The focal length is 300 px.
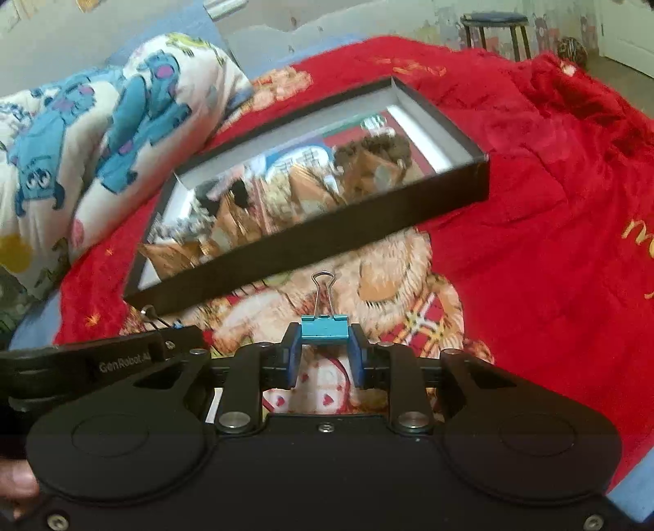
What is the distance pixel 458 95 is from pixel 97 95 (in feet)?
2.009

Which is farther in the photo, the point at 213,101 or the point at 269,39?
the point at 269,39

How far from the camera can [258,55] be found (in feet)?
3.334

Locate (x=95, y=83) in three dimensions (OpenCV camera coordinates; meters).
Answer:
(-0.475, -0.360, 0.416)

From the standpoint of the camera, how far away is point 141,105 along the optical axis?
1.298 ft

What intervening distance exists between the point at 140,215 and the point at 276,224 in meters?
0.305

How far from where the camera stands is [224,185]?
34.9 centimetres

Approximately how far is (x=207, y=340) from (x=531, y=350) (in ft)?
0.715

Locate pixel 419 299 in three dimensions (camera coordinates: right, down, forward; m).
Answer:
(0.055, 0.025, 0.172)

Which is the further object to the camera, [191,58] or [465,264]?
[191,58]

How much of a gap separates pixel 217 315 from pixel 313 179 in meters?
0.128

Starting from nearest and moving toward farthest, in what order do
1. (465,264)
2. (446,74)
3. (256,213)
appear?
(465,264), (256,213), (446,74)

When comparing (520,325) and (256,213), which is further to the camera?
(256,213)

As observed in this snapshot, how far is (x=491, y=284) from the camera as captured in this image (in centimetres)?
15.6

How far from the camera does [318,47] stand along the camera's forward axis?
846mm

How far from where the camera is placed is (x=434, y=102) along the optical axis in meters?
0.301

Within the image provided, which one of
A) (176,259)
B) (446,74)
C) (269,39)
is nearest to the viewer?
(176,259)

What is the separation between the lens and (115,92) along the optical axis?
43.7 centimetres

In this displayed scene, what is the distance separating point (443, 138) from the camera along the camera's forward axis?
0.242 m

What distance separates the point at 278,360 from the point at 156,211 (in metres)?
0.311

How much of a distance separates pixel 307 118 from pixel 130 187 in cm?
31.6

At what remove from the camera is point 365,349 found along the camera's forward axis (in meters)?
0.100

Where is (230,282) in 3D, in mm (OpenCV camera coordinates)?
(-73, 19, 227)
